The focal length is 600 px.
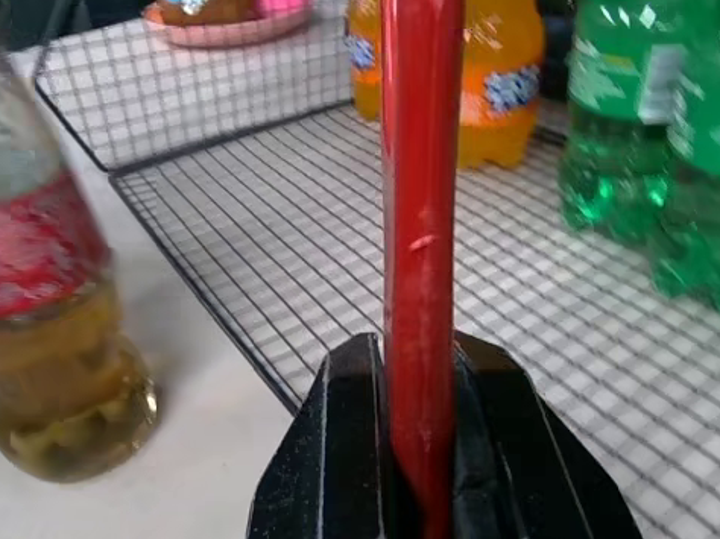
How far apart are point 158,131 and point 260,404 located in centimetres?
28.4

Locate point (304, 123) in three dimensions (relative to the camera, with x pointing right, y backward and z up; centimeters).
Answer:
(-4.1, -44.9, 10.8)

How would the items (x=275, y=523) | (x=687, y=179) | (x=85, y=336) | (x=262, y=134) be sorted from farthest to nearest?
(x=262, y=134) > (x=687, y=179) > (x=85, y=336) > (x=275, y=523)

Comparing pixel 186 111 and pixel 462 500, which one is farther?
pixel 186 111

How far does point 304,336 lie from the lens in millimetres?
262

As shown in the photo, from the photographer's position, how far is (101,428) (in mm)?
207

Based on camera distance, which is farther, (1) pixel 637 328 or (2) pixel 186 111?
(2) pixel 186 111

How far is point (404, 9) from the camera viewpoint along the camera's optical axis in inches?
2.33

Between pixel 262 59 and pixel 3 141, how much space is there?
0.443 metres

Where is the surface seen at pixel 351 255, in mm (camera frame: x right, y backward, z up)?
(-4, -311, 7)

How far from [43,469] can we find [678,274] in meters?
0.274

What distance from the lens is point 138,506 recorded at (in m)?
0.201

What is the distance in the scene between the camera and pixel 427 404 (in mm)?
63

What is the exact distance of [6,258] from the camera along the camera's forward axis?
0.553ft

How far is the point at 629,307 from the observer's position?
0.274 metres

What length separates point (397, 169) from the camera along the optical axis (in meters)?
0.062

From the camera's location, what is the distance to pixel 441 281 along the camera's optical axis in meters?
0.061

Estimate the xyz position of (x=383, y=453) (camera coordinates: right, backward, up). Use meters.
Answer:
(0.003, -0.064, -0.020)

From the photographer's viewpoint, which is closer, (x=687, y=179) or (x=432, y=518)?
(x=432, y=518)

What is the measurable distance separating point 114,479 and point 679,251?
252mm

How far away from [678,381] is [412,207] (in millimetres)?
218

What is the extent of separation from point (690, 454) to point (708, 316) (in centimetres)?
8.4

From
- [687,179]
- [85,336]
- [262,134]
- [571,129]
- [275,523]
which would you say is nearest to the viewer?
[275,523]
